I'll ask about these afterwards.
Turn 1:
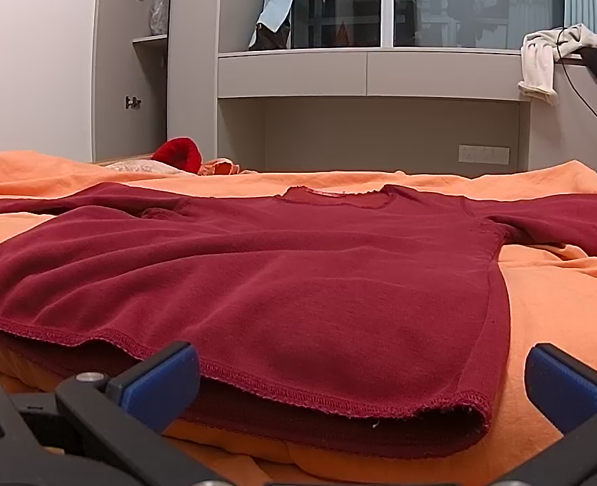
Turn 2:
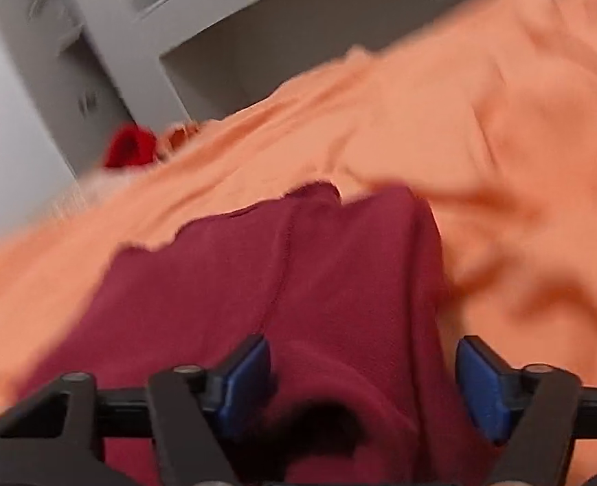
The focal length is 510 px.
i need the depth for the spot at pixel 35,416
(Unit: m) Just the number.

0.08

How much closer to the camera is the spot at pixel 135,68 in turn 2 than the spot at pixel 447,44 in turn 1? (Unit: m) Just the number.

0.57

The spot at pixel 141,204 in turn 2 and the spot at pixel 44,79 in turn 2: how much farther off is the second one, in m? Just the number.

1.46

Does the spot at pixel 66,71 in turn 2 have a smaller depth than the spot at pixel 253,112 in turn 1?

yes

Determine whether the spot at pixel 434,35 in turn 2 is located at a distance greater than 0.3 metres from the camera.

yes

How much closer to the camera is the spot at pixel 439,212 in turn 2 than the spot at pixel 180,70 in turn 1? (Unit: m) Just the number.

2.00

